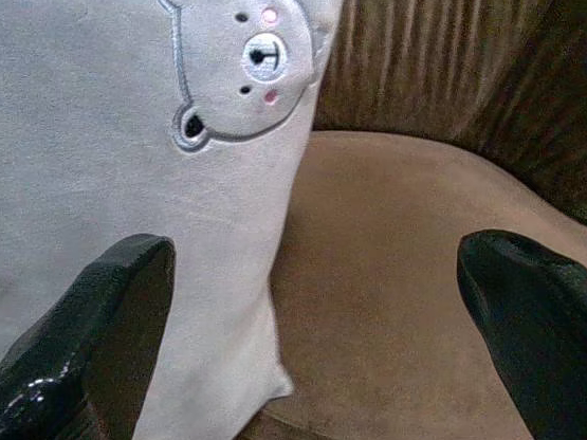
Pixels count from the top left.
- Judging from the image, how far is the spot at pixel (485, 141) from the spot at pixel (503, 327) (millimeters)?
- 769 millimetres
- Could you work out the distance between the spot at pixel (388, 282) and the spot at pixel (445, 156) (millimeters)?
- 349 millimetres
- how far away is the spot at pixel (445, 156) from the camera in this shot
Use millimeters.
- 759 millimetres
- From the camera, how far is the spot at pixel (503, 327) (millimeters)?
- 88 millimetres
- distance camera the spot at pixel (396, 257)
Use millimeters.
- 537 millimetres
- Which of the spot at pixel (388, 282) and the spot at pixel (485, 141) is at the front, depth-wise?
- The spot at pixel (388, 282)
